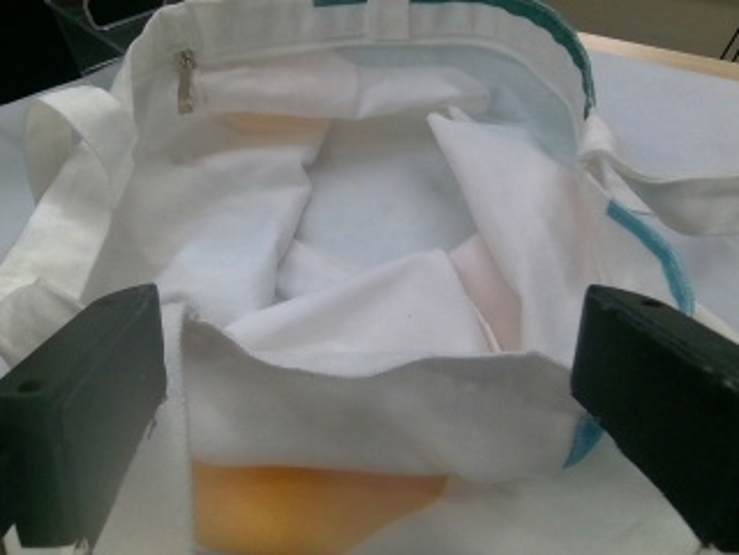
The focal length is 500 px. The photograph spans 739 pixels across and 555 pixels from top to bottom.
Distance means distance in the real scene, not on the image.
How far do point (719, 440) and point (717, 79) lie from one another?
0.402m

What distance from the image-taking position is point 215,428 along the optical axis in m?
0.158

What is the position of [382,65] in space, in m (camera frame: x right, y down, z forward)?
(0.007, -0.125, 0.298)

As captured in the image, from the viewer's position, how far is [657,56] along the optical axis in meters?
0.435

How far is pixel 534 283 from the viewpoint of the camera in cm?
18.9

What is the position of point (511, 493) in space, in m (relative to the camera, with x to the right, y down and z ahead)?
(0.048, 0.074, 0.177)

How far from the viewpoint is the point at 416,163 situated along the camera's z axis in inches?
12.67

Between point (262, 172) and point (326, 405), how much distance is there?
19.2 cm

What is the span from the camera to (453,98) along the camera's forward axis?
29.6 centimetres

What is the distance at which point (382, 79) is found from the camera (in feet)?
0.984

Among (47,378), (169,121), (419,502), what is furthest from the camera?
(169,121)

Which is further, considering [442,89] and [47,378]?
[442,89]

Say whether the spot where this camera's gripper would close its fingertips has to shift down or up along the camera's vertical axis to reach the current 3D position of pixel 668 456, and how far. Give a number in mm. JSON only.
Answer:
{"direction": "down", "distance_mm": 21}

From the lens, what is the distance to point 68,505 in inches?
2.46

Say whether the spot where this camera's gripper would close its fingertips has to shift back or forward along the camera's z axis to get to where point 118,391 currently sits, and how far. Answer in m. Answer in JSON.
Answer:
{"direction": "back", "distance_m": 0.038}

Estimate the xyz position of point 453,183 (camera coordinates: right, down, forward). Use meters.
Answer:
(0.049, -0.056, 0.304)

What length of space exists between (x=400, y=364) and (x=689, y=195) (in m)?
0.134

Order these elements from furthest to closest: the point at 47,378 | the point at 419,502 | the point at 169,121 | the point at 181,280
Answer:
the point at 169,121 > the point at 181,280 > the point at 419,502 > the point at 47,378

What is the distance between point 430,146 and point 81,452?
0.289 meters

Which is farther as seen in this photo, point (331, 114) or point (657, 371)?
point (331, 114)

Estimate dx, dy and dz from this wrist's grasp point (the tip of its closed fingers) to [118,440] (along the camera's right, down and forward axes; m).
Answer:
(-0.038, 0.019, -0.037)

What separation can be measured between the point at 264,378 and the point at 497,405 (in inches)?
2.65

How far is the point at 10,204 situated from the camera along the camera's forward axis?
0.342m

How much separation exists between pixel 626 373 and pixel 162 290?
18.8 centimetres

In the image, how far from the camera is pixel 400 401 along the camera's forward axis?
0.145 meters

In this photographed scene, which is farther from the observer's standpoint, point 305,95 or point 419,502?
point 305,95

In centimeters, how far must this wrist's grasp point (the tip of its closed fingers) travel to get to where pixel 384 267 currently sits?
10.3
